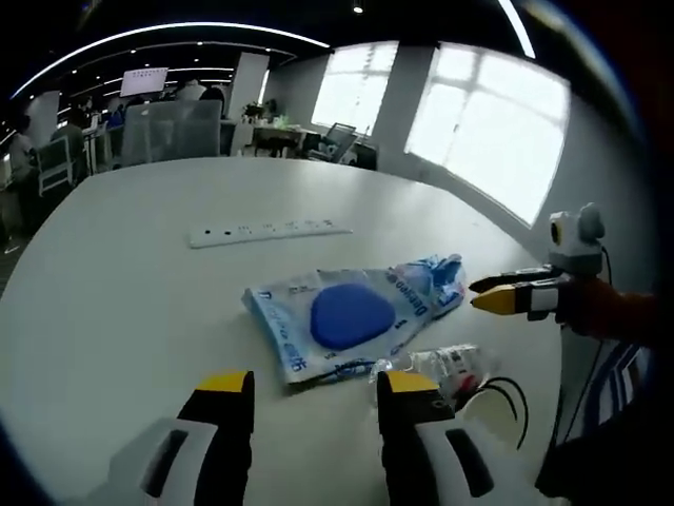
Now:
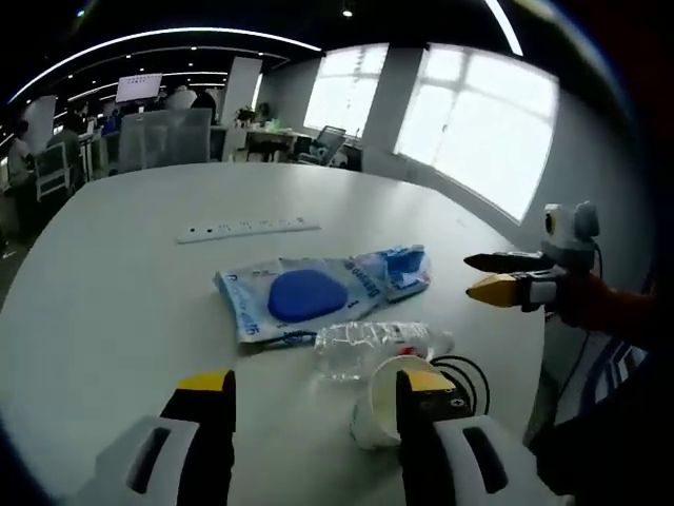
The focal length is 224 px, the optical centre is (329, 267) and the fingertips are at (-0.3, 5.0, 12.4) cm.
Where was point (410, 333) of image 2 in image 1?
[470, 360]
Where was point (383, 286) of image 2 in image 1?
[430, 302]
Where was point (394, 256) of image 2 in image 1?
[436, 268]
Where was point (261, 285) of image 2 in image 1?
[300, 304]
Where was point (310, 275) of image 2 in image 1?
[353, 291]
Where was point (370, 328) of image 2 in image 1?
[434, 358]
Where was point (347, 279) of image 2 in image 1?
[391, 295]
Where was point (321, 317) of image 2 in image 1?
[370, 341]
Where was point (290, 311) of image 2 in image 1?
[336, 336]
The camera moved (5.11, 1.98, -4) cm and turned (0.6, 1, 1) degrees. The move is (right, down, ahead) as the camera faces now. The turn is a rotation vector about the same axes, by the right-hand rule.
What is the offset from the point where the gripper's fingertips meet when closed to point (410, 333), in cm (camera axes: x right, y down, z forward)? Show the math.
Match in image 1: (470, 360)
Lens distortion: too large to triangulate
Estimated depth ≈ 21.5 cm
Right of the camera ≈ 8.4 cm
Down from the camera ≈ 6.9 cm
Offset = (right, down, depth) - fingertips = (8.4, 6.9, 21.5) - (-0.3, 5.0, 12.4) = (8.7, 1.9, 9.1) cm
Between the fingers? no
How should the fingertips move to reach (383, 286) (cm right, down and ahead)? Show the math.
Match in image 1: (430, 302)
Lens distortion: too large to triangulate
Estimated depth ≈ 32.7 cm
Right of the camera ≈ 8.1 cm
Down from the camera ≈ 2.8 cm
Offset = (right, down, depth) - fingertips = (8.1, 2.8, 32.7) - (-0.3, 5.0, 12.4) = (8.4, -2.2, 20.3) cm
Between the fingers? no
